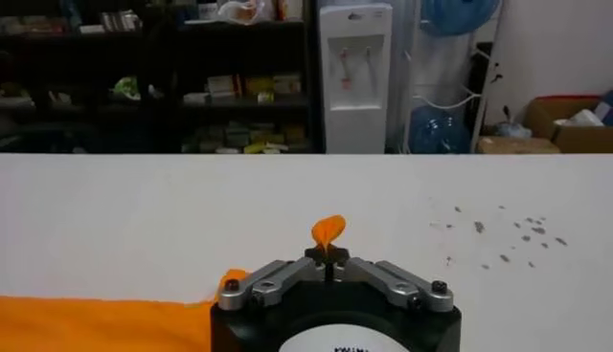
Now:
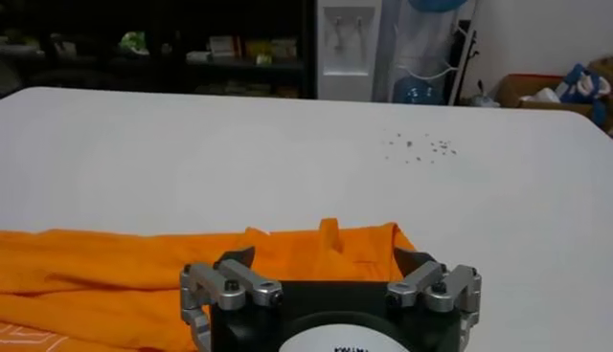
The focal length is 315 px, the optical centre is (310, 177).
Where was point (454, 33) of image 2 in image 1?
[472, 57]
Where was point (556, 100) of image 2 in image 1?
[599, 124]
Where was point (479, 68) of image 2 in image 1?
[502, 92]
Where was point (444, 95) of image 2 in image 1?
[466, 123]
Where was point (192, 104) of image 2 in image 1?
[155, 171]
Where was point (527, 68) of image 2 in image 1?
[557, 89]
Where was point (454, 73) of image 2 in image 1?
[477, 99]
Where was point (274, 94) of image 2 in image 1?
[278, 132]
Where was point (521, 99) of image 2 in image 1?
[555, 123]
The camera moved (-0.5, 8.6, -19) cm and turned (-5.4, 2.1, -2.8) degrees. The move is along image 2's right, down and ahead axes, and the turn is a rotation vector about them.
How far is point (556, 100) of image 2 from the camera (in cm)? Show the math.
Match in image 1: (599, 124)
Lens distortion: small
With the camera's turn undone = (599, 124) rotated by (5.4, -2.1, 2.8) degrees = (586, 109)
Parallax in x = 586 - 556 = 30 px
Pixels from centre = 586 - 310 = 276 px
Depth = (focal length * move right - pixels from centre * move ahead) / parallax = (315 * (-0.5) - 276 * (-19)) / 30 = (-157.5 - (-5244)) / 30 = 5086.5 / 30 = 169.6 cm
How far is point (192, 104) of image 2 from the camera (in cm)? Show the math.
Match in image 1: (155, 171)
Lens distortion: small
With the camera's turn undone = (155, 171) rotated by (5.4, -2.1, 2.8) degrees = (140, 133)
Parallax in x = 140 - 192 = -52 px
Pixels from centre = 140 - 310 = -170 px
Depth = (focal length * move right - pixels from centre * move ahead) / parallax = (315 * (-0.5) - (-170) * (-19)) / (-52) = (-157.5 - 3230) / (-52) = -3387.5 / (-52) = 65.1 cm
